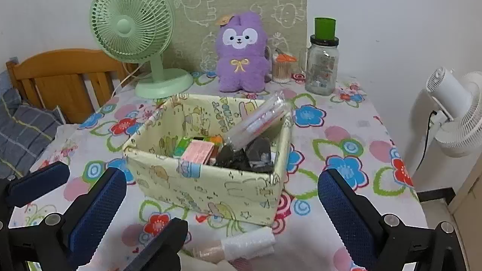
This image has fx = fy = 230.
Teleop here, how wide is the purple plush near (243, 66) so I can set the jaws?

Somewhere near 5 inches.

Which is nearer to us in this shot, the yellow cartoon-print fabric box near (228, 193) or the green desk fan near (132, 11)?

The yellow cartoon-print fabric box, by the look of it.

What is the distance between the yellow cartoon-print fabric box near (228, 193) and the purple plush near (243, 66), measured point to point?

Straight line: 15 inches.

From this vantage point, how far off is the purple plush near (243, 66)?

Maybe 22 inches.

